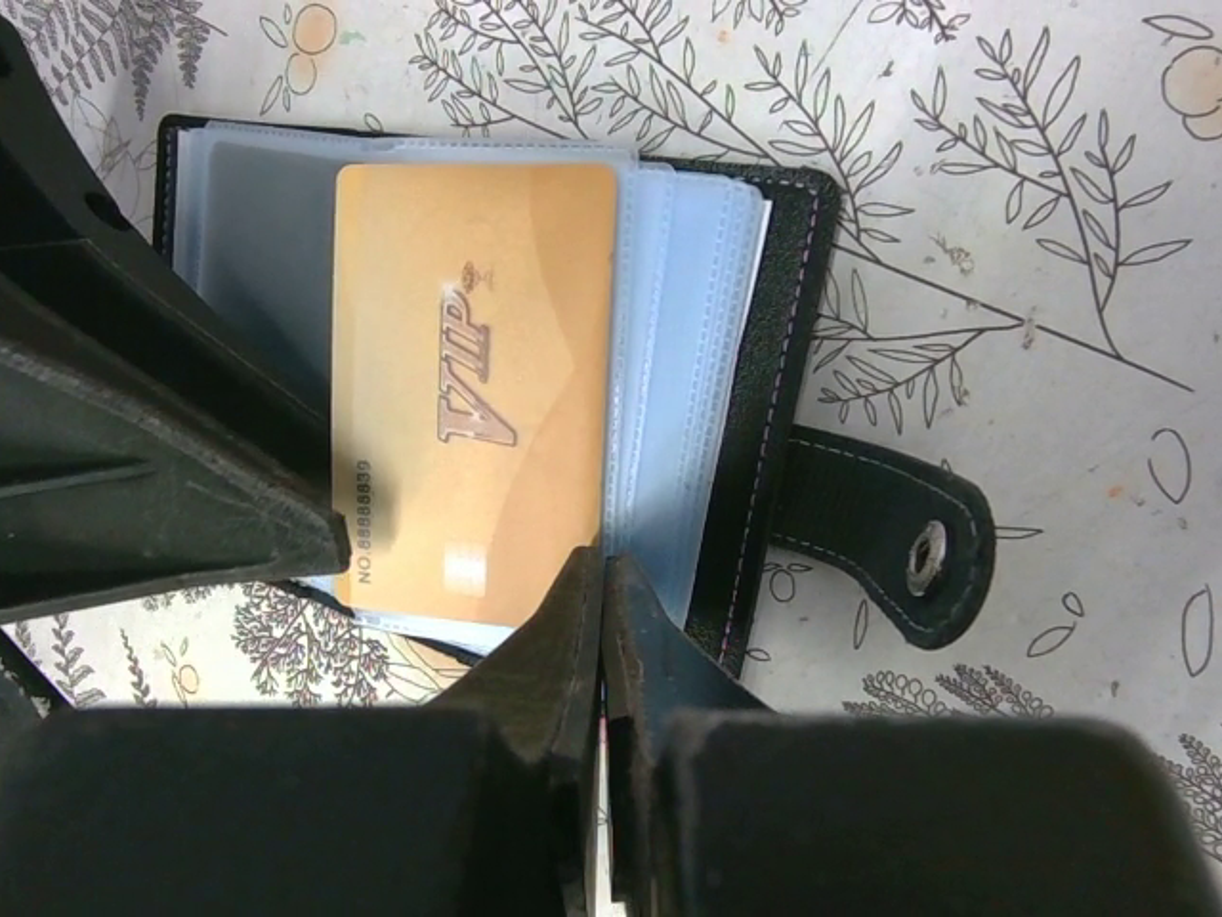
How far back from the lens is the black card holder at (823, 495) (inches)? 5.4 inches
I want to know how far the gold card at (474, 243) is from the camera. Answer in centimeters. 14.7 centimeters
